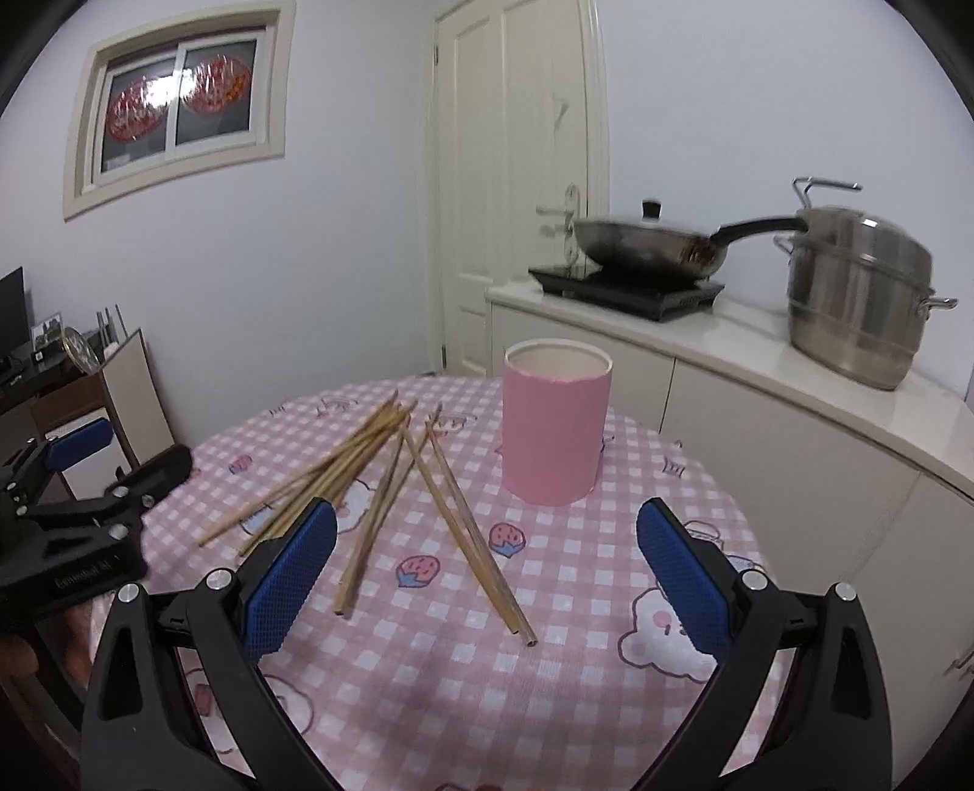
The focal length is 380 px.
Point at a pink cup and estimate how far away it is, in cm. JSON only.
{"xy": [556, 383], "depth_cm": 23.8}
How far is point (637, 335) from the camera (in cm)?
48.4
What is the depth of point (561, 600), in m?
0.20
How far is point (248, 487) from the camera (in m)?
0.29
